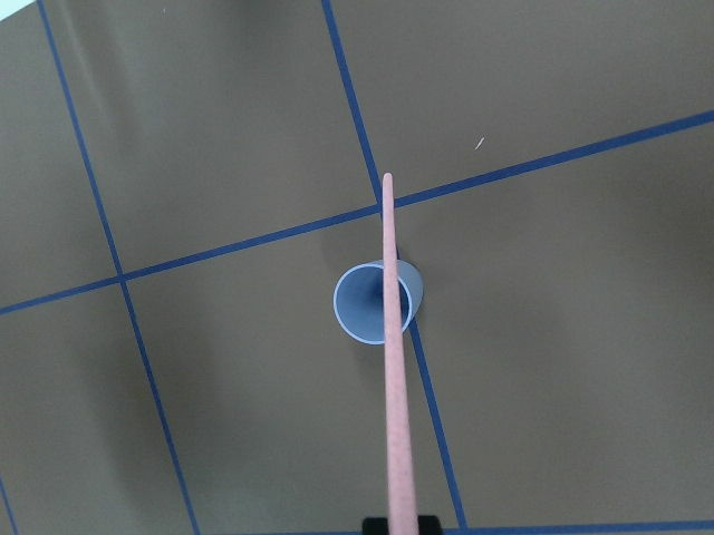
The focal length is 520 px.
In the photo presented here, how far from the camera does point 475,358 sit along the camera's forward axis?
1.883 ft

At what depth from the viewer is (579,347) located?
534 millimetres

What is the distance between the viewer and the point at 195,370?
71.2cm

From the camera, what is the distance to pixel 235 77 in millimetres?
621

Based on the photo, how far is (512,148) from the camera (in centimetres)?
52.6

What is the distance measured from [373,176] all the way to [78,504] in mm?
731

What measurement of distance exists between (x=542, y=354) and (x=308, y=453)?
1.063 feet

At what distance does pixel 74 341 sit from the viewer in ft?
2.58

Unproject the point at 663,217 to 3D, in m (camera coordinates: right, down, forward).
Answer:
(0.289, -0.046, 0.488)

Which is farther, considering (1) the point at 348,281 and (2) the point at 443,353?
(2) the point at 443,353

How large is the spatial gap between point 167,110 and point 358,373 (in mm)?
413

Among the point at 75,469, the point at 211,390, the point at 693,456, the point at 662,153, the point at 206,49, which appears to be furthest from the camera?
the point at 75,469

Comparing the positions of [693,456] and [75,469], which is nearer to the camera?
[693,456]

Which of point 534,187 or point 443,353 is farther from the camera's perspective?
point 443,353

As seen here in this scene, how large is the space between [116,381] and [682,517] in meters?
0.74

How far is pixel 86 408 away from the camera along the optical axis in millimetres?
800

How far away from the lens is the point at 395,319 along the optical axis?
0.20 meters

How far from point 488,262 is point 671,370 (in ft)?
0.67

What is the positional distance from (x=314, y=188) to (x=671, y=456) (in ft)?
1.55

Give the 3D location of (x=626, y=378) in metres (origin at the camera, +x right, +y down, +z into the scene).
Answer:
(0.272, 0.114, 0.523)

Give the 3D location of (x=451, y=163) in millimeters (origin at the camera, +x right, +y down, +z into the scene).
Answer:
(99, -109, 549)

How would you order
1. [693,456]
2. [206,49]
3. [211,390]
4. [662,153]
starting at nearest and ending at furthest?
[662,153], [693,456], [206,49], [211,390]

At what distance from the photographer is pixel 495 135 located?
52.9 cm
